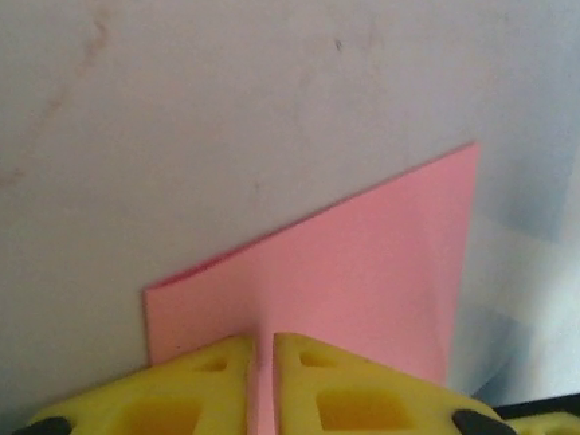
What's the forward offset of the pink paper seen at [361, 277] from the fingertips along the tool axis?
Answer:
2.3 cm
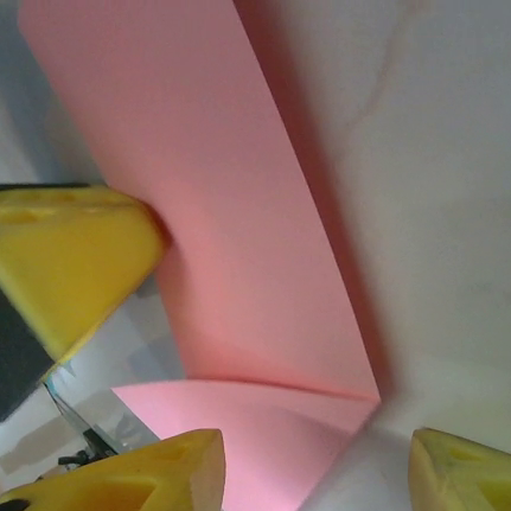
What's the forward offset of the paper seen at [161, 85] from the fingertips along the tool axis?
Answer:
3.9 cm
